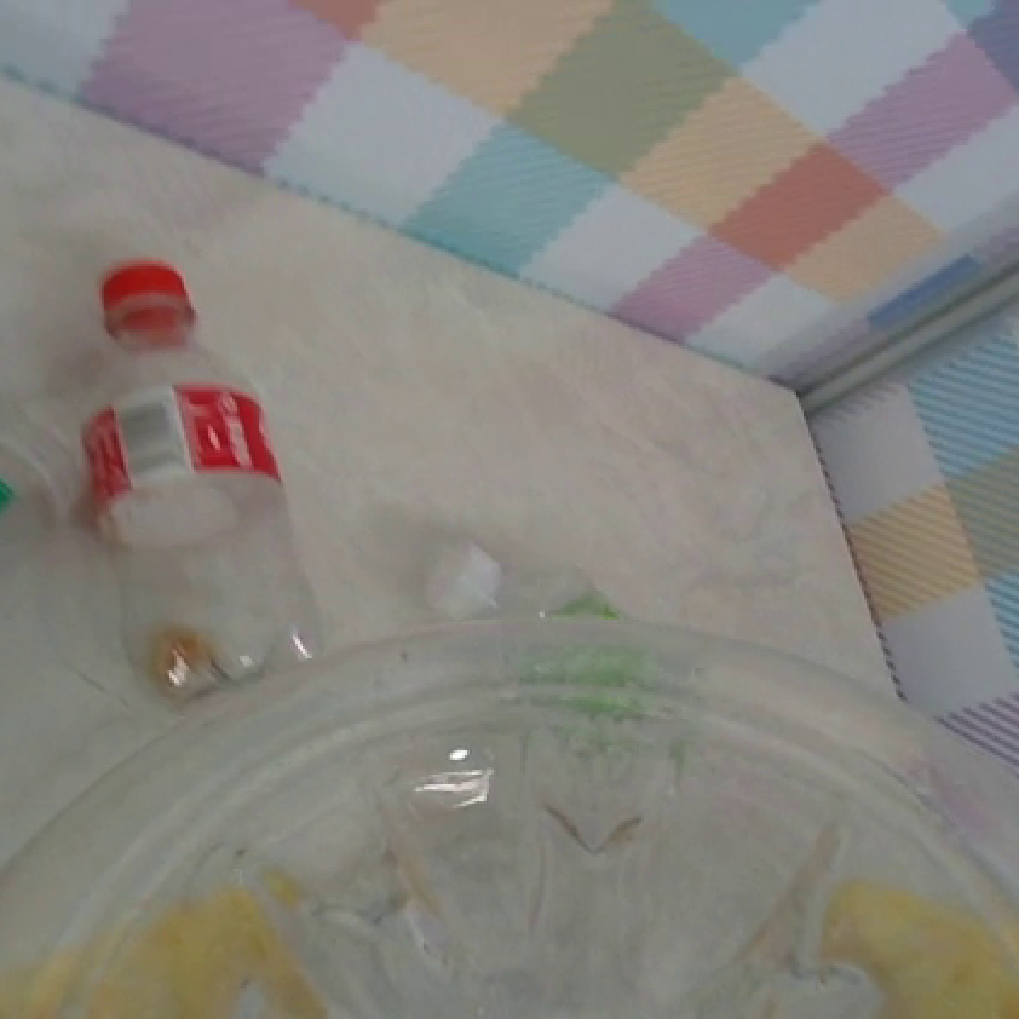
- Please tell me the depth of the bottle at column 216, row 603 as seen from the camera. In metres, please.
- Roughly 0.295 meters from the viewpoint.
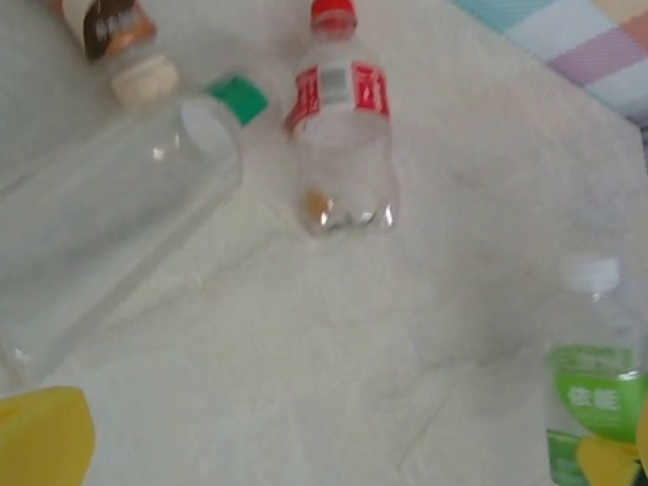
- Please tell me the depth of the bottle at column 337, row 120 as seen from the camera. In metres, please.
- Roughly 0.320 meters from the viewpoint.
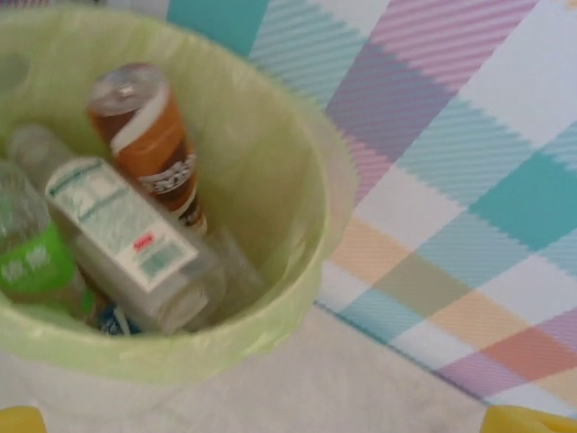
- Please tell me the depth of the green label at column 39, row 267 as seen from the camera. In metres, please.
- Roughly 0.245 meters from the viewpoint.
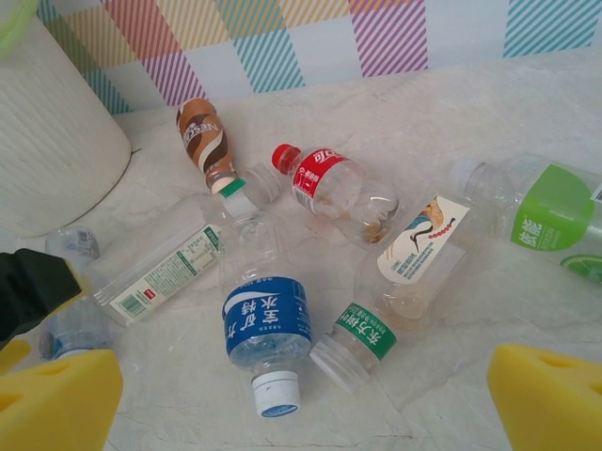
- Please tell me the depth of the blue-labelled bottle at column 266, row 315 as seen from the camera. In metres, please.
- Roughly 0.256 meters from the viewpoint.
